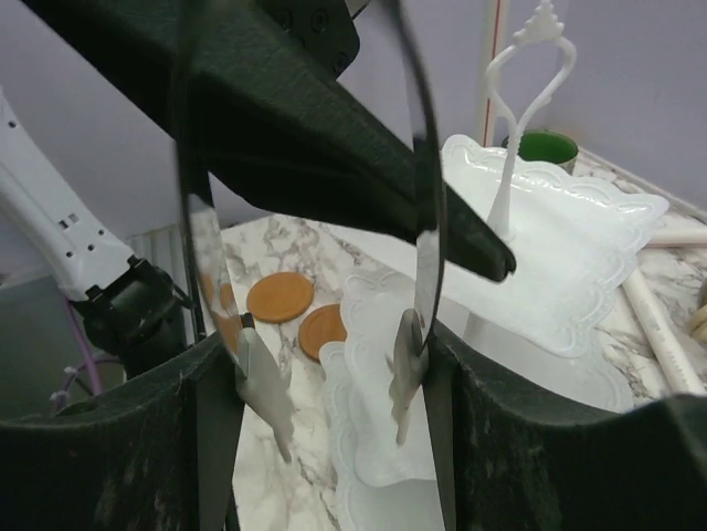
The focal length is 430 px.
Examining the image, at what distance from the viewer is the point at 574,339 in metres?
0.19

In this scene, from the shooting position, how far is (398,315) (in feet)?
1.20

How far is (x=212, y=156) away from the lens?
4.27 inches

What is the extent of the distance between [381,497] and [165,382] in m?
0.36

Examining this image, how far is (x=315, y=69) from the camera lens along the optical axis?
0.240 ft

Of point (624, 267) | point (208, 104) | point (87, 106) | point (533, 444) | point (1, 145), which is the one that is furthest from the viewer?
point (87, 106)

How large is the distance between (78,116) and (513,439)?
0.70 m

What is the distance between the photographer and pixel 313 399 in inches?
18.50

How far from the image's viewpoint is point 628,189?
0.68 meters

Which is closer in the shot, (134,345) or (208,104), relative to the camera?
(208,104)

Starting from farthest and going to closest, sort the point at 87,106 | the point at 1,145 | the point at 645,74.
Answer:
the point at 645,74
the point at 87,106
the point at 1,145

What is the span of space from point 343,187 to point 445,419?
5.8cm

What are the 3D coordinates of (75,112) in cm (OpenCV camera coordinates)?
(-38.1, -21.1, 57.9)

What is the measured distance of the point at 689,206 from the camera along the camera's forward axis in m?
0.65

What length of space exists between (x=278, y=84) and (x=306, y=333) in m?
0.47

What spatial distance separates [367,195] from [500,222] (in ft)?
0.57

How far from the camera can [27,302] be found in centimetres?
63.0

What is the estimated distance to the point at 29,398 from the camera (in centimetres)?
50.3

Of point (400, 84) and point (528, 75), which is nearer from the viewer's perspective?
point (400, 84)

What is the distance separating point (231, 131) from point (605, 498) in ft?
0.31

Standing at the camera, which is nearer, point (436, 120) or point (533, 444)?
point (533, 444)

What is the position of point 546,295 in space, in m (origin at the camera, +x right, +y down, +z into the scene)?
(0.094, 0.013, 0.214)

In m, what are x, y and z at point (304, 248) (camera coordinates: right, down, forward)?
(-0.080, -0.031, 0.662)
